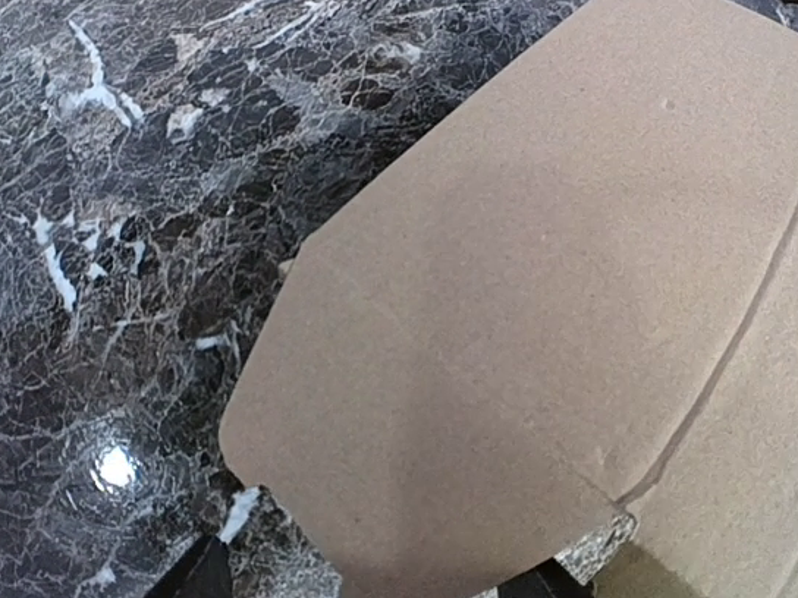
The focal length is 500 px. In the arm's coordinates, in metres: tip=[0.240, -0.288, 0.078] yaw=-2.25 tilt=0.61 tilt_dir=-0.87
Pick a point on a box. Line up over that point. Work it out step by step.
Box: pixel (565, 323)
Spot straight below the gripper: (370, 561)
Gap right in the image ≈ 0.039 m
Gap up in the image ≈ 0.047 m
Image right, in the arm's axes = (cos(yaw), sin(yaw)) = (cos(-2.25), sin(-2.25)) = (-0.628, -0.778)
Image up, in the arm's axes = (-sin(yaw), cos(yaw)) = (0.778, -0.628)
Move = gap right × image right + gap up × image up = 0.039 × (-0.628, -0.778) + 0.047 × (0.778, -0.628) = (0.012, -0.060) m
New position = tip + move = (0.240, -0.288) + (0.012, -0.060) = (0.252, -0.348) m
Distance to move = √(0.012² + (-0.060)²) = 0.061 m
Lined up already (within 0.02 m)? 0.061 ≥ 0.02, so no
